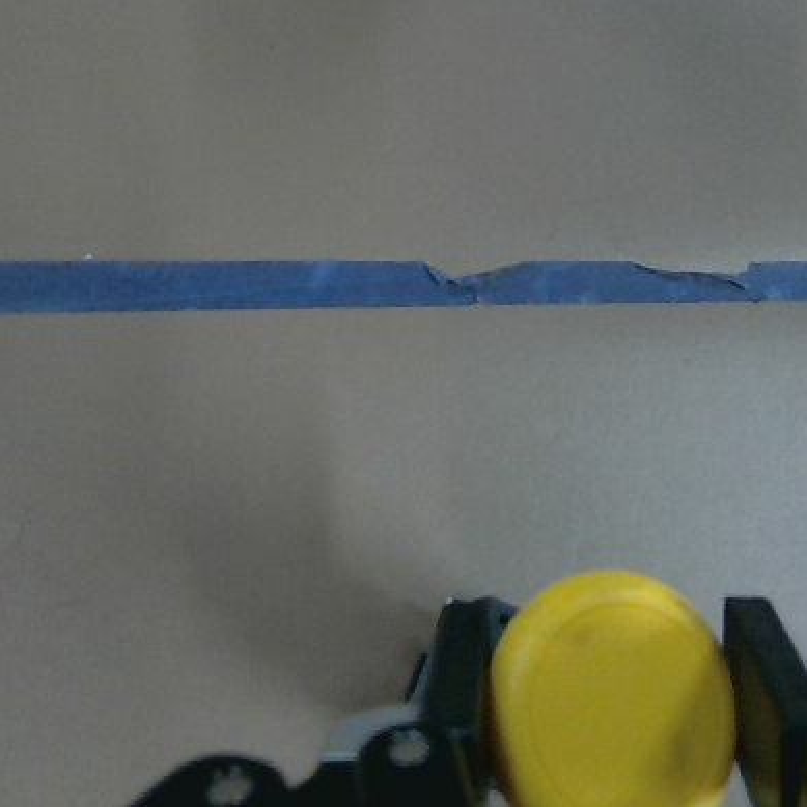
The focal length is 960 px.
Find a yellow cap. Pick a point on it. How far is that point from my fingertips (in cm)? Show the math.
Where the fingertips would meet: pixel (606, 665), depth: about 16.0 cm
Yellow cap: pixel (608, 669), depth: about 13.8 cm
Ahead = object depth - fingertip depth = 13.8 - 16.0 = -2.2 cm
Right of the fingertips: about -0.1 cm
Down from the fingertips: about -0.8 cm
Total distance = sqrt(ahead^2 + right^2 + down^2) = sqrt((-2.2)^2 + (-0.1)^2 + (-0.8)^2) = 2.3 cm
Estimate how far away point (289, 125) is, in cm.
20.4
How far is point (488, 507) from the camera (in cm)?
21.3
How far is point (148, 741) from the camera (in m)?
0.185
